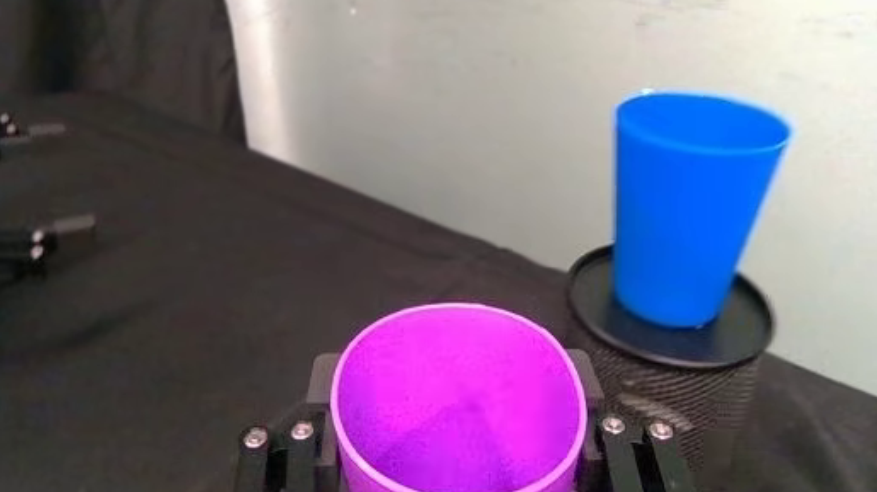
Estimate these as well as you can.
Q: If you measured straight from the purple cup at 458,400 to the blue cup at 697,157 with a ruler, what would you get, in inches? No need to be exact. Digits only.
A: 5
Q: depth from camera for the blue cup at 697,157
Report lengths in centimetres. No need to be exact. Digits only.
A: 23
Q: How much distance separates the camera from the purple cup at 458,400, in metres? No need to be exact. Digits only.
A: 0.16
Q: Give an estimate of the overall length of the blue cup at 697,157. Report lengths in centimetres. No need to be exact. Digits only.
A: 9
